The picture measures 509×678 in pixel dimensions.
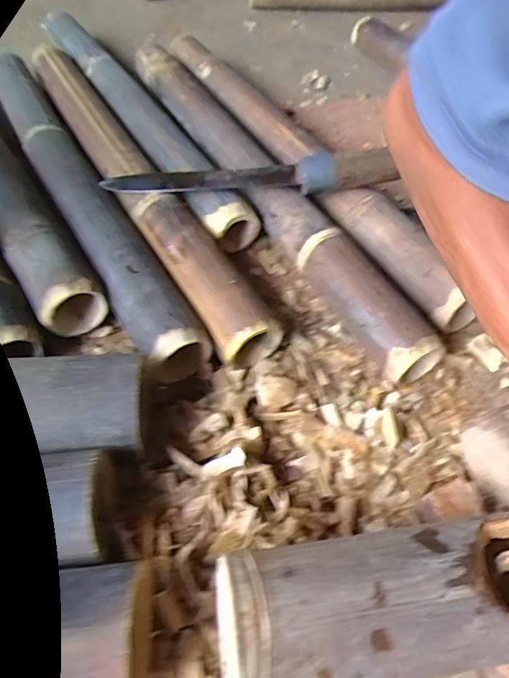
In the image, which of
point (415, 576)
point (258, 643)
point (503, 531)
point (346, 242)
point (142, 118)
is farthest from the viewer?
point (142, 118)

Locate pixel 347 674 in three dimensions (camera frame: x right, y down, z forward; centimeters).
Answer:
(4.7, 16.8, 25.6)

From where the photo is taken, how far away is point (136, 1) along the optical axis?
1.139 metres

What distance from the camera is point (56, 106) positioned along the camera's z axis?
0.702m

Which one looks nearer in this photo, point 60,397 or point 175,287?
point 60,397

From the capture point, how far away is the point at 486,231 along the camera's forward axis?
0.230 metres

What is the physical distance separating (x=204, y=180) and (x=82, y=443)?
31.3 centimetres

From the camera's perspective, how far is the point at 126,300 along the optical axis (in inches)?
17.79

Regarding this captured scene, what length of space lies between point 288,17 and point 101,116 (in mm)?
569

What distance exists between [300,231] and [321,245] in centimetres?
3.2

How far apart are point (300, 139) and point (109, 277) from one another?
29.0cm

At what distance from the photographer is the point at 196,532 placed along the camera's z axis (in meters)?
0.362

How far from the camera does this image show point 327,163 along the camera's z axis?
0.508m

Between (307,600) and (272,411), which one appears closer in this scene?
(307,600)

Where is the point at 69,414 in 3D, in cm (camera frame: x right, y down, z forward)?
(-13.1, 5.3, 35.2)

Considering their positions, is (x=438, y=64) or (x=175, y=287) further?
(x=175, y=287)

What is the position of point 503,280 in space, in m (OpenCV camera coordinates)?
(0.113, -0.027, 0.227)

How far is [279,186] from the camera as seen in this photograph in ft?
1.749

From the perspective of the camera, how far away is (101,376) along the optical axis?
36.6 centimetres

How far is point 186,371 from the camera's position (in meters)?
0.445

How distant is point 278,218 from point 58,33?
701 mm

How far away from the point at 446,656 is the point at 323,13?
1107 millimetres

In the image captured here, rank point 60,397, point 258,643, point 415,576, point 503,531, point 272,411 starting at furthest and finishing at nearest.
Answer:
point 272,411, point 60,397, point 503,531, point 415,576, point 258,643
